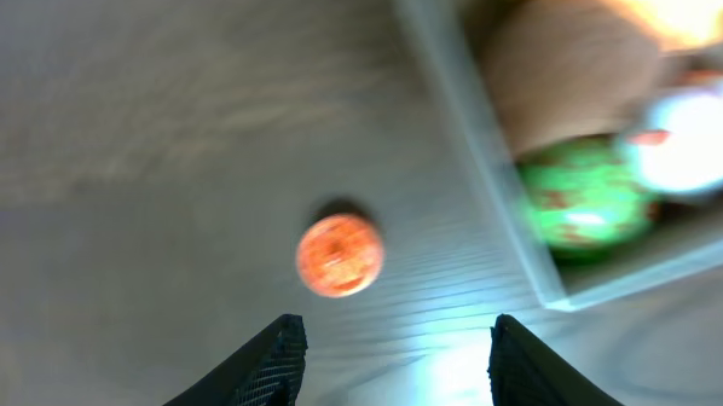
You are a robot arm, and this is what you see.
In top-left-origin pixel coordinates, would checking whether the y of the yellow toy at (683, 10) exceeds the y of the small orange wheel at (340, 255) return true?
no
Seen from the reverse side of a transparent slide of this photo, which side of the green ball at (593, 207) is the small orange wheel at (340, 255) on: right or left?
right
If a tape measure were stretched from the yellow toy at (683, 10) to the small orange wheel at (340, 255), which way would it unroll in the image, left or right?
left
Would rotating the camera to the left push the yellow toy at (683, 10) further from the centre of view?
yes
